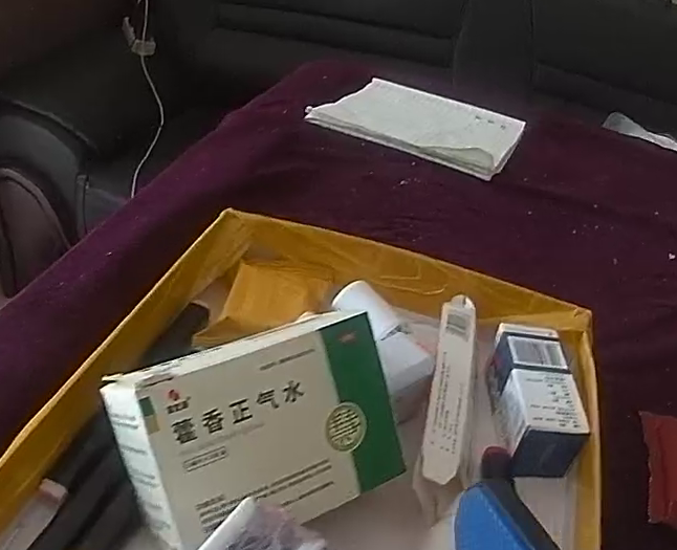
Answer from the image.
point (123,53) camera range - 143.1 cm
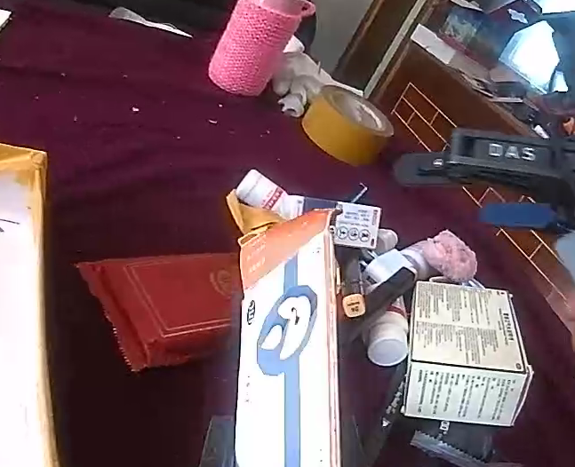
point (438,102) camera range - 144.0 cm
